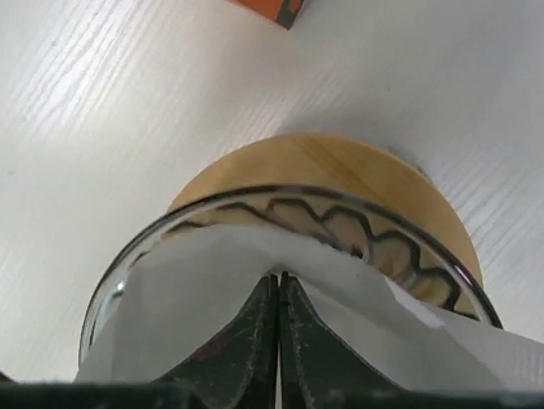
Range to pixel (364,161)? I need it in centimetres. 16.2 centimetres from the camera.
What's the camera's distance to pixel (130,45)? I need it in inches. Its depth is about 10.8 inches.
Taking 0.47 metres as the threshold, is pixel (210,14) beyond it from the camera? Nope
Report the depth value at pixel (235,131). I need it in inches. 10.8 inches.
